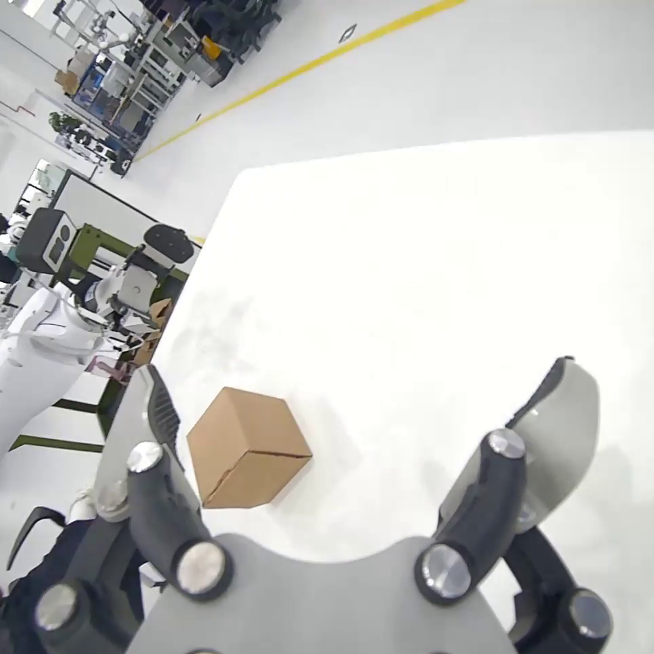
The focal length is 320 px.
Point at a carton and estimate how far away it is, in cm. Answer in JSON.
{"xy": [248, 444], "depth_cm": 27.9}
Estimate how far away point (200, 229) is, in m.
2.39
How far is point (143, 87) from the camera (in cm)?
441.2
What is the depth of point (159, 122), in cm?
488.5
